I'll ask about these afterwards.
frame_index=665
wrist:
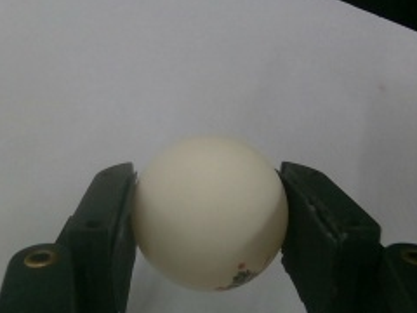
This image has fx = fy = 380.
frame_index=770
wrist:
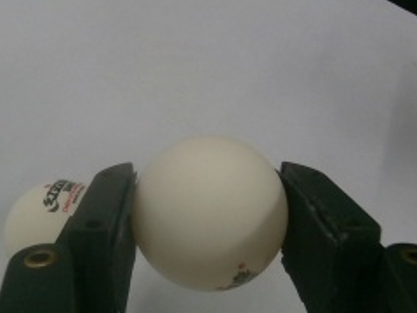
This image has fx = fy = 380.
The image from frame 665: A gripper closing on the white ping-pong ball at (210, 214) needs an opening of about 0.032m.
